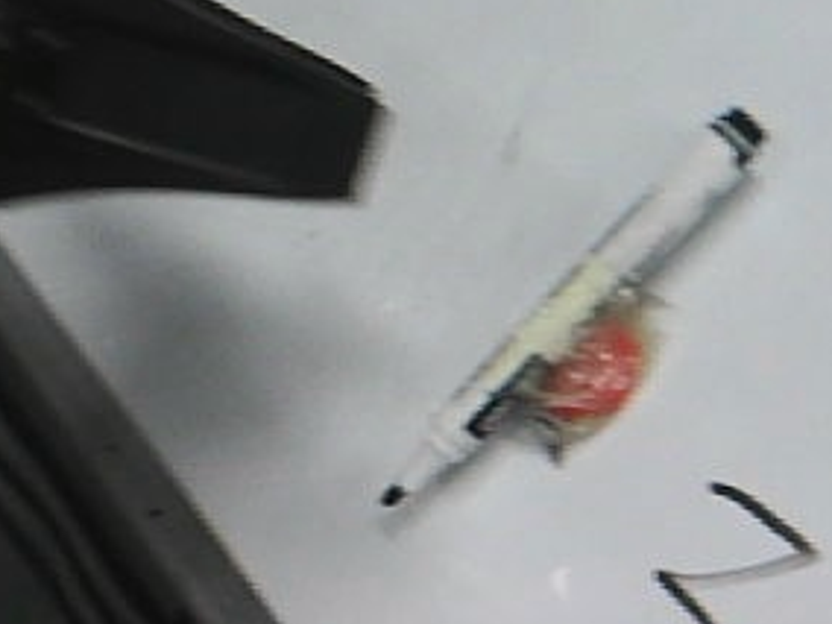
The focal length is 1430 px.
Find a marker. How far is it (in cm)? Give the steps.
Position in the image: (710, 174)
Edges: (390, 505), (754, 123)
Size in pixels = √((754 - 390)² + (505 - 123)²) = 528 px
Physical size ≈ 14.0 cm
Distance from the camera = focal length · physical size / size in pixels = 1430 · 14.0 / 528 = 37.9 cm
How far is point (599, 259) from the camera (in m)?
0.378
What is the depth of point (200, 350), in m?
0.460
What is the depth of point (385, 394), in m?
0.421
